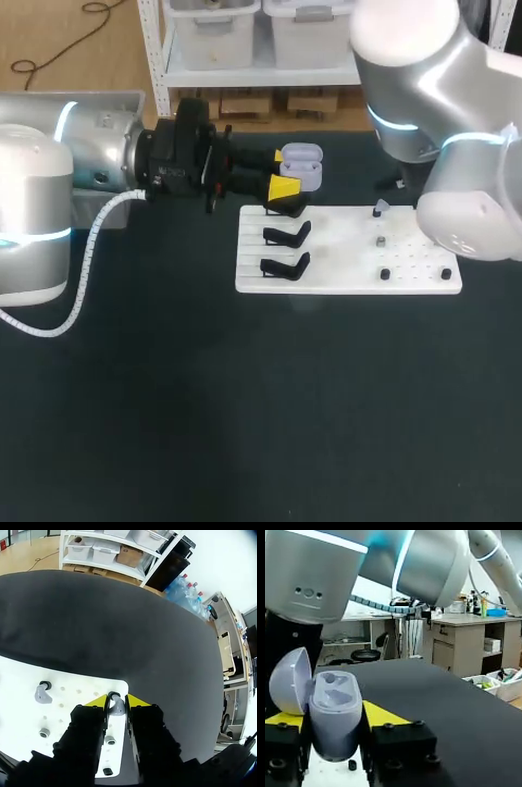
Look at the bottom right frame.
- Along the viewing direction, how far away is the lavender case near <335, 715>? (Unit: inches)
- roughly 3.9 inches
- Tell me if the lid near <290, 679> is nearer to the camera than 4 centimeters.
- nope
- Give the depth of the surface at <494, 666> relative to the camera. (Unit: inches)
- roughly 87.4 inches
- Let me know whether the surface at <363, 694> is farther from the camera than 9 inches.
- yep
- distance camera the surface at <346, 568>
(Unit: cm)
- roughly 16.8 centimeters
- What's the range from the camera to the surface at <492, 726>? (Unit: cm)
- roughly 36.3 centimeters
